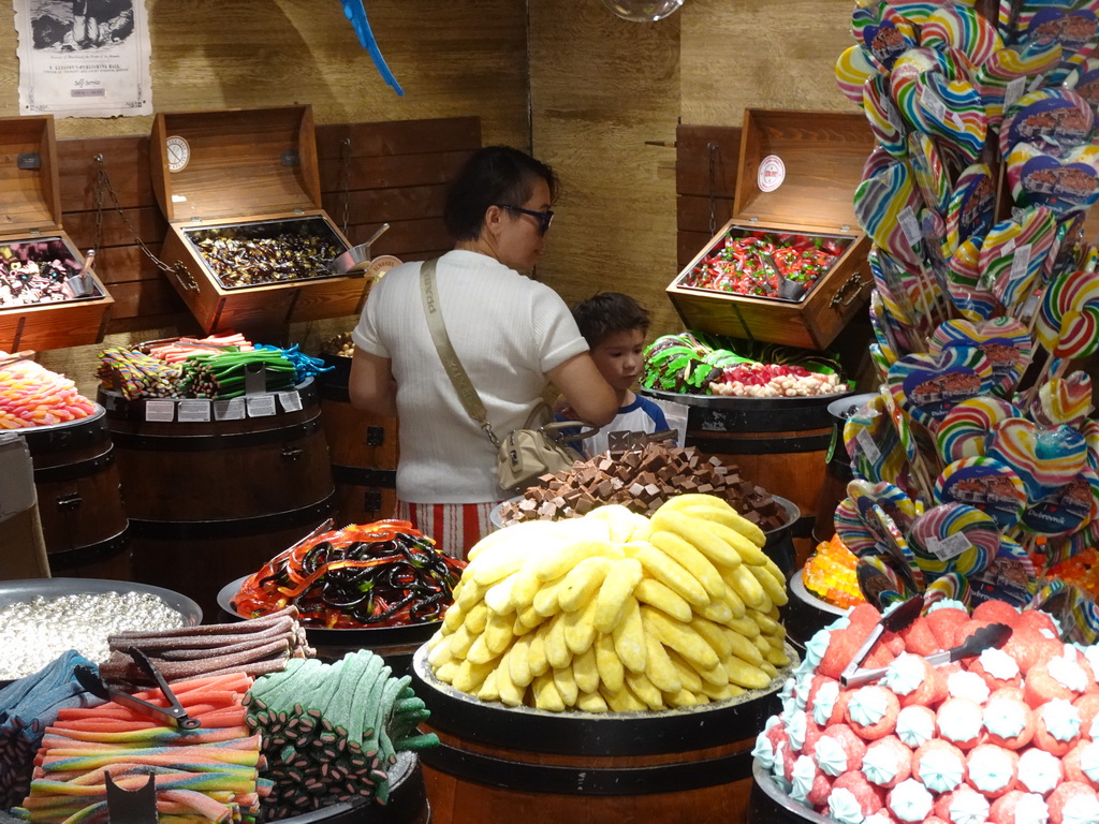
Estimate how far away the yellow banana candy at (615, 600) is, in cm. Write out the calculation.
Edges: (634, 558), (596, 630)
Actual size ≈ 13.2 cm
Size in the image = √((634 − 596)² + (630 − 558)²) = 81 px
Focal length ≈ 1340 px
Depth = focal length × actual size ÷ size in the image = 1340 × 13.2 ÷ 81 = 218.4 cm
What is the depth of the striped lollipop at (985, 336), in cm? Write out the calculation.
Edges: (942, 322), (1024, 373)
Actual size ≈ 15.3 cm
Size in the image = √((1024 − 942)² + (373 − 322)²) = 97 px
Depth = focal length × actual size ÷ size in the image = 1340 × 15.3 ÷ 97 = 211.4 cm
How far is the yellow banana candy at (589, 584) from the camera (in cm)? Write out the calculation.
Edges: (605, 557), (561, 609)
Actual size ≈ 11.4 cm
Size in the image = √((605 − 561)² + (609 − 557)²) = 68 px
Depth = focal length × actual size ÷ size in the image = 1340 × 11.4 ÷ 68 = 224.6 cm
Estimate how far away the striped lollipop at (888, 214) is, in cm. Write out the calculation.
Edges: (877, 172), (915, 267)
Actual size ≈ 17.0 cm
Size in the image = √((915 − 877)² + (267 − 172)²) = 102 px
Depth = focal length × actual size ÷ size in the image = 1340 × 17.0 ÷ 102 = 223.3 cm
